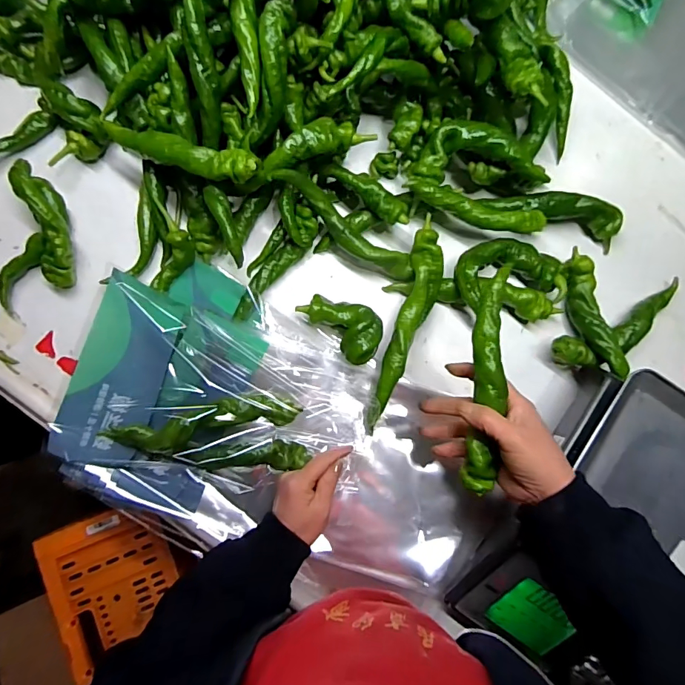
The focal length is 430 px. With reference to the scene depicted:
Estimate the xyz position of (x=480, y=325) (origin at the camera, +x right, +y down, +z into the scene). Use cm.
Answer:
(13.5, -1.6, 41.5)

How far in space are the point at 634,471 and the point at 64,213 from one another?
2.472ft

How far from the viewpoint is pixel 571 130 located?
2.042ft

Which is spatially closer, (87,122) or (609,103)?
(87,122)

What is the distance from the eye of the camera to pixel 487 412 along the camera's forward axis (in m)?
0.389

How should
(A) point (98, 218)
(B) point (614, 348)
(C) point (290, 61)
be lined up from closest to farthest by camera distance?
(C) point (290, 61), (B) point (614, 348), (A) point (98, 218)

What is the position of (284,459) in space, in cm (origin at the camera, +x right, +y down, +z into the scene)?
(-7.1, 14.3, 52.2)

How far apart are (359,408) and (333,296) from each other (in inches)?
6.06

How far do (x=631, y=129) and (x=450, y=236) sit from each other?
31.4 cm

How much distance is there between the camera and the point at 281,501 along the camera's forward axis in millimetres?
486

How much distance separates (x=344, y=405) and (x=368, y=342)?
0.095m

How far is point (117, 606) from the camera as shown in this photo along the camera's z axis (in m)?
0.750

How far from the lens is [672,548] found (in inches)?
17.92

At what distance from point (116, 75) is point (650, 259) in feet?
2.415

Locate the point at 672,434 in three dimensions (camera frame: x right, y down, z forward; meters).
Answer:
(0.354, 0.099, 0.457)

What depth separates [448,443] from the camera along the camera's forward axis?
0.444 meters

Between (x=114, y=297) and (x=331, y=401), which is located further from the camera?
(x=331, y=401)

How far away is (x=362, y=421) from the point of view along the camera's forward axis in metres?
0.561

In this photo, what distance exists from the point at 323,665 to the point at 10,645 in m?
1.062

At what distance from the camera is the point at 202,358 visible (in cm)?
51.6

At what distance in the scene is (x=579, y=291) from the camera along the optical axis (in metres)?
0.568

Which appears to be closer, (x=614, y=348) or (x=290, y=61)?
(x=290, y=61)

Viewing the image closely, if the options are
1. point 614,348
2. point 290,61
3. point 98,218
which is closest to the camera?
point 290,61
